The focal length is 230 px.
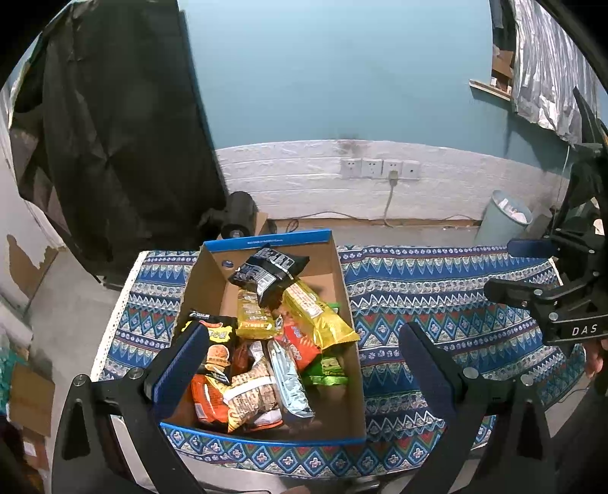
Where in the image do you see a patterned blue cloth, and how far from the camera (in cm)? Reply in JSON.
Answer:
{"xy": [437, 289], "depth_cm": 39.6}

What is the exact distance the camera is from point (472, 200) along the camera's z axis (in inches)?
35.27

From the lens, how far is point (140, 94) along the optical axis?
38.0cm

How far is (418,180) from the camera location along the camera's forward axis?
0.87m

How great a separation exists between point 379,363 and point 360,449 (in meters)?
0.13

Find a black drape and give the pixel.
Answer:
[114, 133]

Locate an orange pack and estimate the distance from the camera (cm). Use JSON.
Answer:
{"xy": [300, 342], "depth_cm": 25.7}

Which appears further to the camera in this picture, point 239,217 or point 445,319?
point 239,217

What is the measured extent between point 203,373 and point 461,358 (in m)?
0.40

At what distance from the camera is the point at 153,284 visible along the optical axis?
451mm

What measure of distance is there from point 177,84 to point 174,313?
2.233 ft

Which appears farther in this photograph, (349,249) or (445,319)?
(349,249)

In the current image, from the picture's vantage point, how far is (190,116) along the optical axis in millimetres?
625

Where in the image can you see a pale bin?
[504, 222]

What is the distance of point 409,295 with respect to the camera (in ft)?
1.27

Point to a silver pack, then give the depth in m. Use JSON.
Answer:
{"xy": [291, 380], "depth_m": 0.229}

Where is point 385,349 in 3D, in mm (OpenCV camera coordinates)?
(125, 141, 317)

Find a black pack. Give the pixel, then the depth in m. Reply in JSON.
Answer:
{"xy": [268, 272], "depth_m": 0.298}

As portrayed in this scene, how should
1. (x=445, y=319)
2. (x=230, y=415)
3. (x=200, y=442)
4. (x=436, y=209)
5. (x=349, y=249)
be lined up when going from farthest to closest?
(x=436, y=209) → (x=349, y=249) → (x=445, y=319) → (x=200, y=442) → (x=230, y=415)

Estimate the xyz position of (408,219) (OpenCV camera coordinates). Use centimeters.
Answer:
(51.1, -17.5, 103.4)

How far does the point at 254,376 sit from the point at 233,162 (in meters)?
0.86

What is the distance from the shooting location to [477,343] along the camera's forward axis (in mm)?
317

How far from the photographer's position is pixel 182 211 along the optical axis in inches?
26.80
